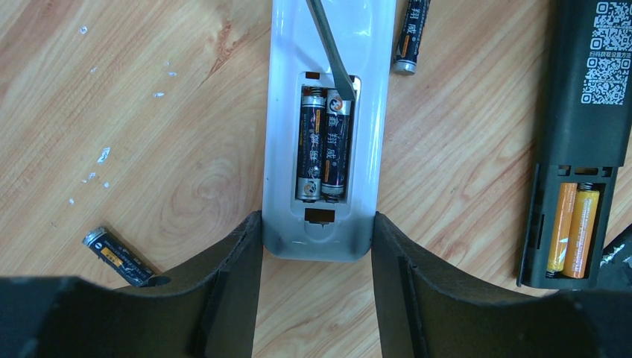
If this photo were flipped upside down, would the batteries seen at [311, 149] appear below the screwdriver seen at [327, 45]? no
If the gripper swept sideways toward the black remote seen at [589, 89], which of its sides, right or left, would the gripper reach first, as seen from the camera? left
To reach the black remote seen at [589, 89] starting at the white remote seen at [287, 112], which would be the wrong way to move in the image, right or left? left
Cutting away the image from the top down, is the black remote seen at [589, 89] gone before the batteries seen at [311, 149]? yes
